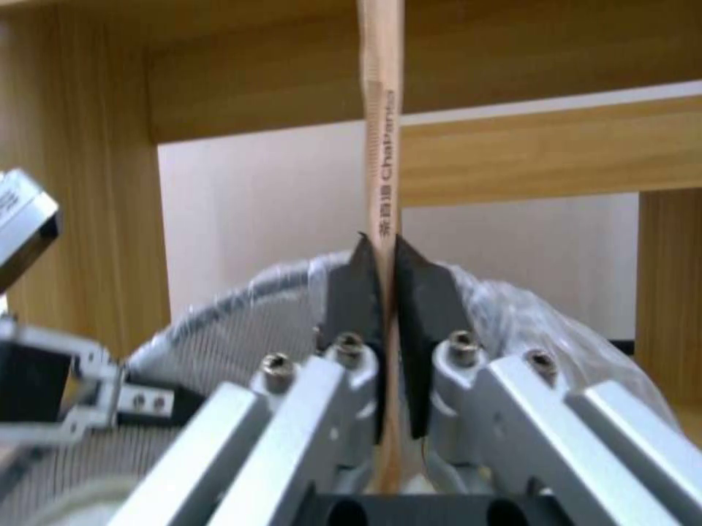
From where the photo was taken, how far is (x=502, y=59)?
32.41 inches

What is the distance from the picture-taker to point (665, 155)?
482 mm

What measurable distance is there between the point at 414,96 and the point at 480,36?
0.582 feet

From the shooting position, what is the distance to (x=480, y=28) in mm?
819

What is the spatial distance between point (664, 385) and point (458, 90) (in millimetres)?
658

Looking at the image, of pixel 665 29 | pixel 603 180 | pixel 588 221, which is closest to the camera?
pixel 603 180

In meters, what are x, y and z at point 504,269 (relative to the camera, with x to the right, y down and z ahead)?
(0.484, 0.017, 1.123)

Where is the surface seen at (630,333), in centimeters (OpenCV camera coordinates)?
(85.4, 16.5, 107.8)

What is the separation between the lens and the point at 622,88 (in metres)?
0.772

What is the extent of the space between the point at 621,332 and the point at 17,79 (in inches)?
61.69

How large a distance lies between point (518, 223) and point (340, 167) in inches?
22.77

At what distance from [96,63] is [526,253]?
121.1 cm

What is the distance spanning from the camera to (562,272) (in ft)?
3.598

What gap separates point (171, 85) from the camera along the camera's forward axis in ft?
3.108

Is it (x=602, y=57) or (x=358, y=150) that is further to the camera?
(x=358, y=150)

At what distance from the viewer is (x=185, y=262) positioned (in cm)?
129.8

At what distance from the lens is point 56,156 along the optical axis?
2.341ft

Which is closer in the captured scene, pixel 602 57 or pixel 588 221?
pixel 602 57

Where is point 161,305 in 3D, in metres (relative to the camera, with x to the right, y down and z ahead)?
(-0.531, 0.092, 0.984)

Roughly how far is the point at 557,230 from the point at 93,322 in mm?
1256

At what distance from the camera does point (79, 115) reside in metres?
0.764

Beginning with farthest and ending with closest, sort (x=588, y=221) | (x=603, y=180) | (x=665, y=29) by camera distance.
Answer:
(x=588, y=221)
(x=665, y=29)
(x=603, y=180)

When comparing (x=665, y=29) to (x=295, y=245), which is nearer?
(x=665, y=29)
